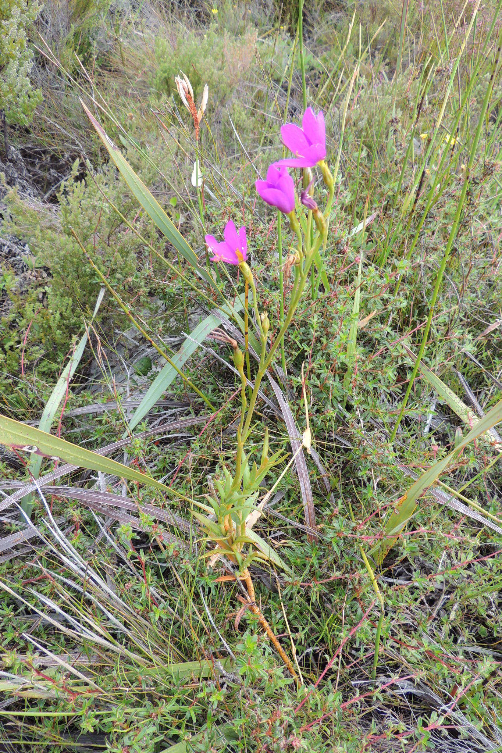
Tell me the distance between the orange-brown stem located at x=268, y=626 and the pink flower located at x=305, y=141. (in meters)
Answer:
0.269 meters.
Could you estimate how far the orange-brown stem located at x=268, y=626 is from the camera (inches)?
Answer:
12.4 inches.
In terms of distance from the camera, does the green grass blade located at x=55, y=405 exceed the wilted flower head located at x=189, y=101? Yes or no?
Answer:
Yes.
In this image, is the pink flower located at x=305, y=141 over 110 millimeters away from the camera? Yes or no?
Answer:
Yes.
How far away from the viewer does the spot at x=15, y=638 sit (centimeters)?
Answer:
34.9 centimeters.
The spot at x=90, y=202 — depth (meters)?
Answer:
0.517 meters.
